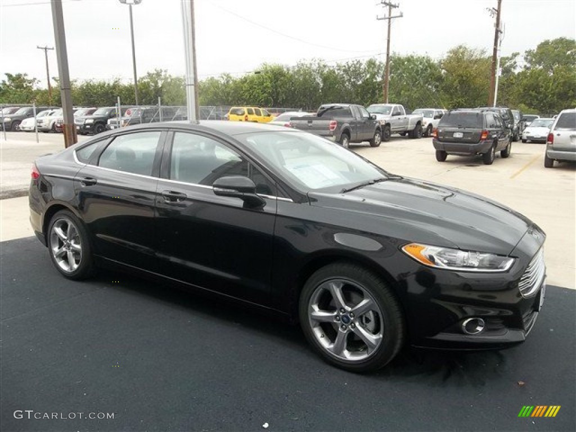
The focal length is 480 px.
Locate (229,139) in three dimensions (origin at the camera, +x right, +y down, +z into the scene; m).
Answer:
(-0.44, -0.58, 3.61)

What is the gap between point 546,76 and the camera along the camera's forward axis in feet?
165

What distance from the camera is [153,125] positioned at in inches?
161

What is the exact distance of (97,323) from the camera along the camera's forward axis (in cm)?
372

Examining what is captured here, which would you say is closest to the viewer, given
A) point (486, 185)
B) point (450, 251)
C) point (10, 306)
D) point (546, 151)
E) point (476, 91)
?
point (450, 251)

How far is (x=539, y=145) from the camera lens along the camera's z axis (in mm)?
24875

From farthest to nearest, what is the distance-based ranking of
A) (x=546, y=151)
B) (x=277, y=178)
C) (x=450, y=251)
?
(x=546, y=151) > (x=277, y=178) > (x=450, y=251)

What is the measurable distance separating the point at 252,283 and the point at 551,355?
214cm

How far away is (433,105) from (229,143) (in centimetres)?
5268

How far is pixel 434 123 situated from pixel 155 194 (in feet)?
95.5

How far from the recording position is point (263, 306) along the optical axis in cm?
336

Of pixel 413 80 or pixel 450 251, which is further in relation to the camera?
pixel 413 80

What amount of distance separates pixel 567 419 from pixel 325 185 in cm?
203

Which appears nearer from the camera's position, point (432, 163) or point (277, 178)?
point (277, 178)

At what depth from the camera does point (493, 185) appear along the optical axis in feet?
37.0

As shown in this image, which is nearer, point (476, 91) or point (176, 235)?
point (176, 235)

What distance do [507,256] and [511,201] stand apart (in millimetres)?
7065

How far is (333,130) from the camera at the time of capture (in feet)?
56.4

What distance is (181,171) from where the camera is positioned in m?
3.78

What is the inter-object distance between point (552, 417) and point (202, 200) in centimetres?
259

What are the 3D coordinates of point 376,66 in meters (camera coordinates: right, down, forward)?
(9.66, -16.44, 52.50)

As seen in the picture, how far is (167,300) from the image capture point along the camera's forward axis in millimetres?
4176

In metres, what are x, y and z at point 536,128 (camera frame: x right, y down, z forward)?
(13.81, -4.85, 26.56)
